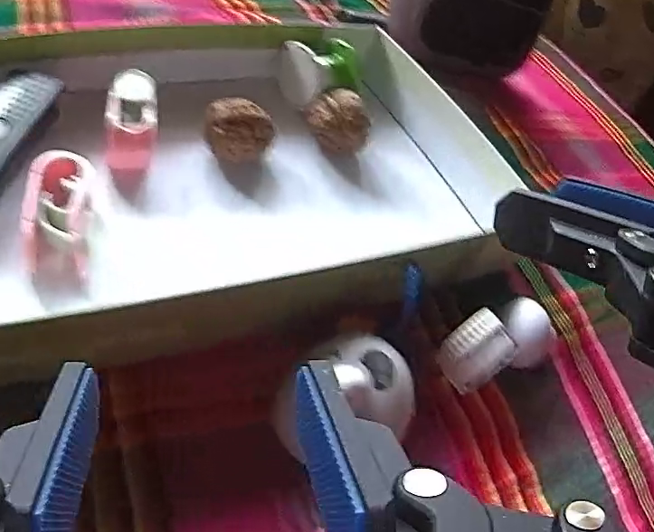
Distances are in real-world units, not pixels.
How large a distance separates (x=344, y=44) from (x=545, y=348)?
0.566 ft

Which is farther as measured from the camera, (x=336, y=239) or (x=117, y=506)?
(x=336, y=239)

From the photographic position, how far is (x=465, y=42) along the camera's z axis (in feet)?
1.11

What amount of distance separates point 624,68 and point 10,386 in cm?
96.0

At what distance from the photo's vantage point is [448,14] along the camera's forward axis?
32.1cm

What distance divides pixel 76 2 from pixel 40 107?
146 millimetres

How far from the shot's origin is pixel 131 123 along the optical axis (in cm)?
20.5

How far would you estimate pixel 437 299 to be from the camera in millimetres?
224

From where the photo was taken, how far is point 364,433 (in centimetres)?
9.8

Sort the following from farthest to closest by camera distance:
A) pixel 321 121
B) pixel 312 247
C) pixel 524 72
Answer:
pixel 524 72 > pixel 321 121 > pixel 312 247

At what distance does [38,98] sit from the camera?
0.19 metres

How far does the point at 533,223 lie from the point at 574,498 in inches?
4.28

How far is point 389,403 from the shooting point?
16.4 cm

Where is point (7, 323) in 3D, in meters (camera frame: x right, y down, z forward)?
(-0.077, 0.015, 0.120)

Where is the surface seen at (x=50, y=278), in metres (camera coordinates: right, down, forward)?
(-0.092, 0.005, 0.170)

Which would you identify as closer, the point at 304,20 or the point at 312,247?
the point at 312,247

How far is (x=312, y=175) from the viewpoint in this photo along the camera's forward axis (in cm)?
24.6

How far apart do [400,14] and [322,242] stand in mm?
190

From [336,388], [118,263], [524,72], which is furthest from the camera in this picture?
[524,72]

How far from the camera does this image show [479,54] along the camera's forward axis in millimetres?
348

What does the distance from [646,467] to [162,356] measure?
20.9cm

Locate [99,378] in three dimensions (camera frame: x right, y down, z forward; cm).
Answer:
(-6.8, 3.5, 15.7)
